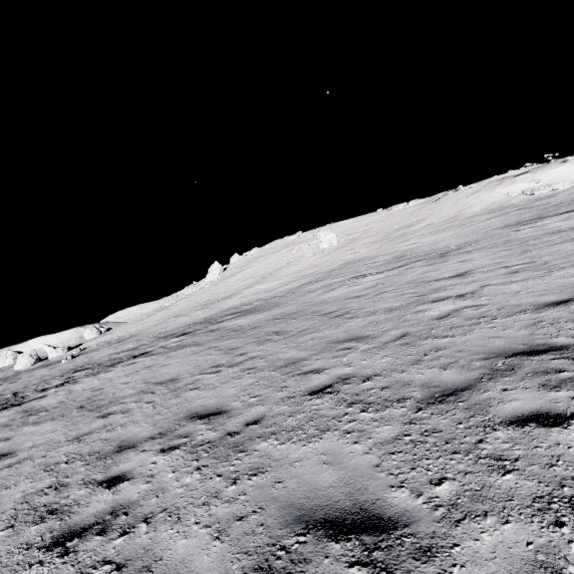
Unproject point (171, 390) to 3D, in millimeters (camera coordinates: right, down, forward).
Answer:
(-3245, 2901, 8887)

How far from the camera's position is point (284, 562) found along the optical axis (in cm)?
274

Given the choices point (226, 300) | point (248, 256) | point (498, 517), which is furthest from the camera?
point (248, 256)

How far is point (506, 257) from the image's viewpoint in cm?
1284

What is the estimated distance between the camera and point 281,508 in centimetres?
335

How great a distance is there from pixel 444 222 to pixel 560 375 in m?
30.5

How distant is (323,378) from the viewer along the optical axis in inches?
258

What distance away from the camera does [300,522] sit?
122 inches

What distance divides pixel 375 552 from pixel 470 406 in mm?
2364

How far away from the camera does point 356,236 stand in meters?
42.7

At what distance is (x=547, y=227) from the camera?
648 inches

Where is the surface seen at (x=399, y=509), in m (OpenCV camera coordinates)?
(1.01, 2.02, 2.94)

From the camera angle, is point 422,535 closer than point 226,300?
Yes

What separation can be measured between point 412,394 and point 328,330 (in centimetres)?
536

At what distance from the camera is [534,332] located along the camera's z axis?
19.0ft

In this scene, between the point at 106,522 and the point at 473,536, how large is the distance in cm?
409

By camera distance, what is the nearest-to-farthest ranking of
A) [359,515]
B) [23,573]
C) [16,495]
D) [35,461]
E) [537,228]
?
[359,515]
[23,573]
[16,495]
[35,461]
[537,228]

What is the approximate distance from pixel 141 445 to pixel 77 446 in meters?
2.07

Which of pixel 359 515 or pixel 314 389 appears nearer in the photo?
pixel 359 515

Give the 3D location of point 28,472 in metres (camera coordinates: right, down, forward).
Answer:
(-5.10, 3.66, 6.15)

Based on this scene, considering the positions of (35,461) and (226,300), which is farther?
(226,300)

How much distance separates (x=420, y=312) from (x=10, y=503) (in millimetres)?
9677

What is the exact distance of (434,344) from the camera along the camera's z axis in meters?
6.58
